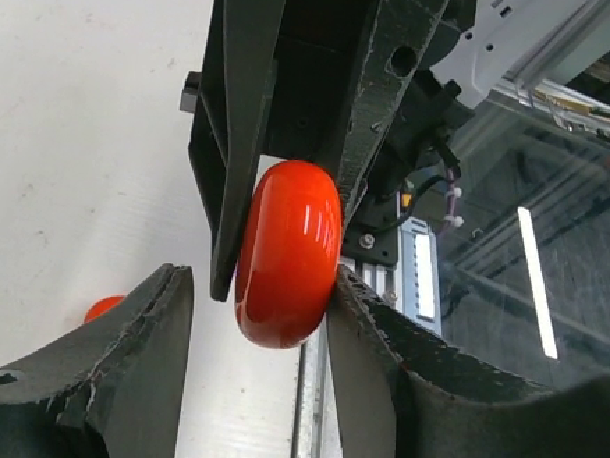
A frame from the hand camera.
Of point column 353, row 96 and point column 7, row 242, which one is farther from the camera?
point column 7, row 242

Is the camera more than 200 cm away from point column 598, row 234? True or false?
false

how far away is point column 433, row 276 from the camera in this shot
Use centimeters. Number only.
53.5

Check whether the distance from the camera to point column 584, row 135 exceeds 41 cm. True or false?
true

